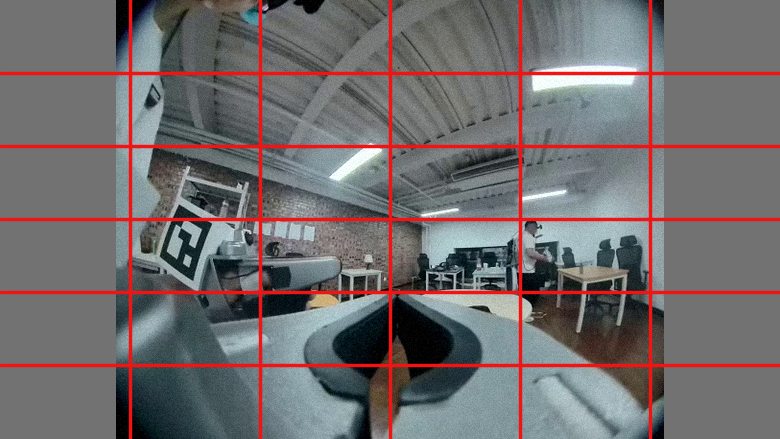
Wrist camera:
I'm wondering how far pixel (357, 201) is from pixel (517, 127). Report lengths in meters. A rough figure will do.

Around 3.4 metres.

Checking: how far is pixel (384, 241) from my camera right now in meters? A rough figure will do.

Around 4.3 metres.

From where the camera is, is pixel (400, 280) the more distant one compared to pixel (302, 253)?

Yes.

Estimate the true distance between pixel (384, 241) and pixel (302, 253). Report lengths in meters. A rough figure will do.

Around 2.3 metres.

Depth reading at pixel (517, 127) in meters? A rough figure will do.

Around 1.3 metres.

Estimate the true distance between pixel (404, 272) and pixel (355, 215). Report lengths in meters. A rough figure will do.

Around 2.6 metres.

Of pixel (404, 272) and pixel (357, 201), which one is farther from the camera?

Pixel (404, 272).

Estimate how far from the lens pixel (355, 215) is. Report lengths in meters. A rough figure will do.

Around 3.6 metres.

